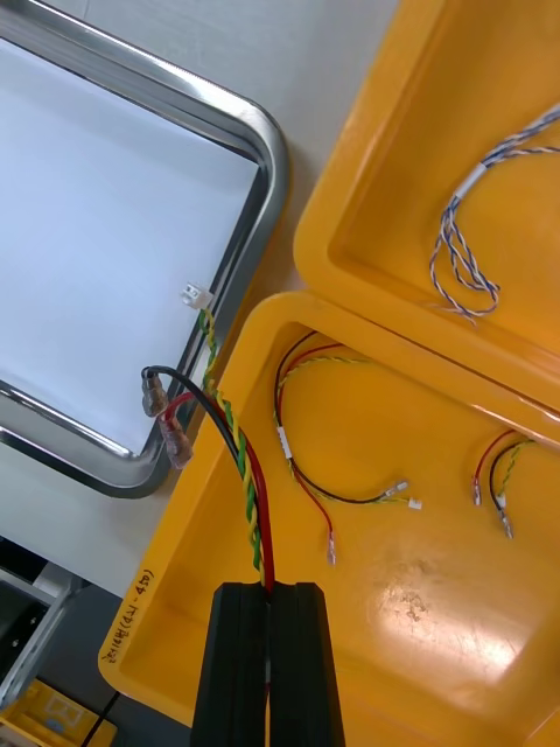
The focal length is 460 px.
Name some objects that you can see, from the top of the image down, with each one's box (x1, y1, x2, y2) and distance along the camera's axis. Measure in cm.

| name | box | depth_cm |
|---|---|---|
| silver metal tray | [0, 0, 288, 498] | 32.0 |
| yellow plastic bin | [99, 0, 560, 747] | 33.4 |
| white paper sheet | [0, 41, 257, 453] | 28.4 |
| blue white twisted cable | [429, 104, 560, 322] | 26.2 |

